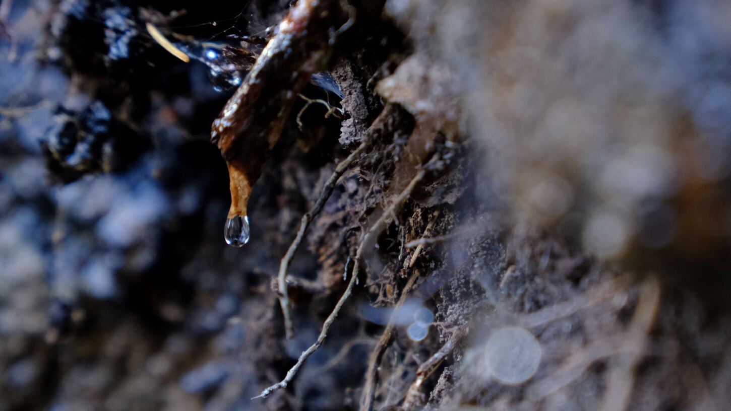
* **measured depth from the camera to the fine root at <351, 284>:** 0.077 m.
